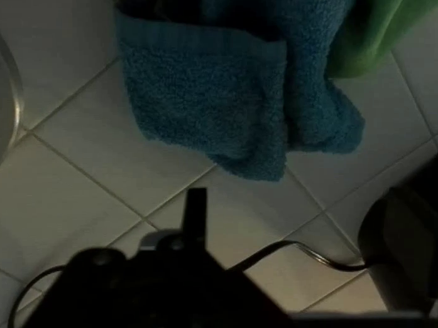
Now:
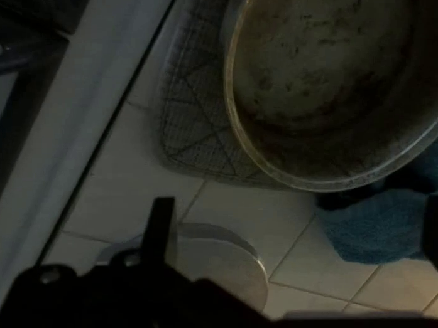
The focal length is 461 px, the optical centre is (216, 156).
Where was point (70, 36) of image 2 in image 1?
out of view
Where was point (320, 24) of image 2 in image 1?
out of view
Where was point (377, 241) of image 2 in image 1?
[186, 101]
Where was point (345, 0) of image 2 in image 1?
out of view
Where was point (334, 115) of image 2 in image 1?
out of view
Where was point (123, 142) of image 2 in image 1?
out of view
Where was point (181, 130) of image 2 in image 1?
out of view
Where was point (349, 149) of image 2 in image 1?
out of view
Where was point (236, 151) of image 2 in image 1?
out of view
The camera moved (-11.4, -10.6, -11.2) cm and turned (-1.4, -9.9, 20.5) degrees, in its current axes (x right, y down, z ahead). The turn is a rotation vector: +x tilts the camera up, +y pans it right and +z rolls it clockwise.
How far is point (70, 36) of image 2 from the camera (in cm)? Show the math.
In image 1: out of view, so can't triangulate
Depth: about 27.8 cm
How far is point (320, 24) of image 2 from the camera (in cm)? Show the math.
In image 1: out of view, so can't triangulate
Depth: about 29.7 cm
